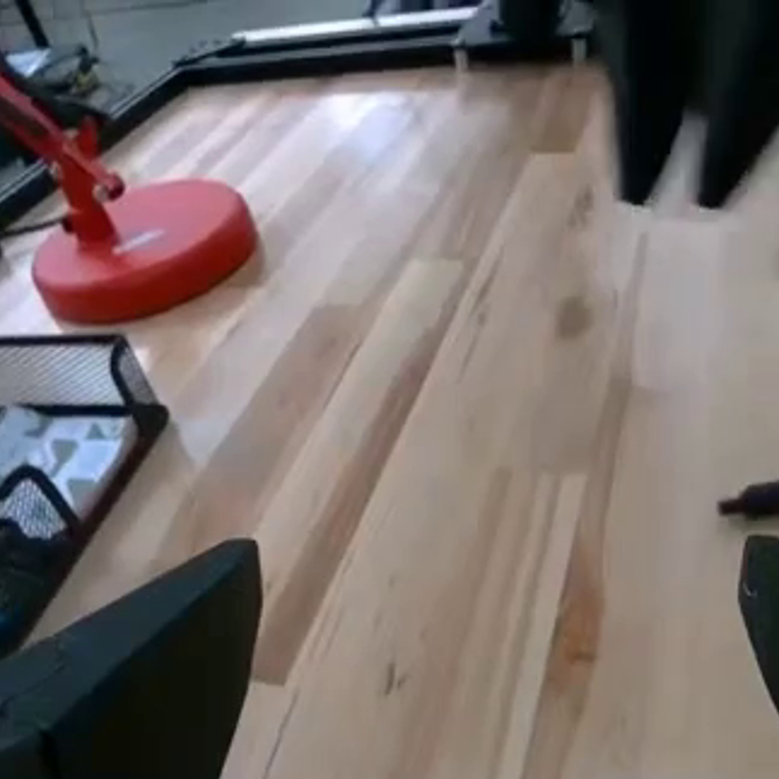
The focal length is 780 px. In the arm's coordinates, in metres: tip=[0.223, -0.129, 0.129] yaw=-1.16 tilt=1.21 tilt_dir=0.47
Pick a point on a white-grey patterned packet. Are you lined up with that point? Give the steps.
White-grey patterned packet: at (30, 447)
Where the gripper would land if lowered vertically: below the image
Error right in the image: about -0.238 m
Error up in the image: about 0.216 m
Image right, in the arm's axes = (cos(yaw), sin(yaw)) = (cos(-1.16), sin(-1.16)) = (0.399, -0.917)
Image up, in the arm's axes = (-sin(yaw), cos(yaw)) = (0.917, 0.399)
Move = error right * image right + error up * image up = -0.238 * (0.399, -0.917) + 0.216 * (0.917, 0.399) = (0.103, 0.304) m
New position = tip + move = (0.223, -0.129) + (0.103, 0.304) = (0.326, 0.175) m
Distance to move = sqrt(0.103^2 + 0.304^2) = 0.321 m
Lined up (within 0.02 m)? 0.321 >= 0.02, so no
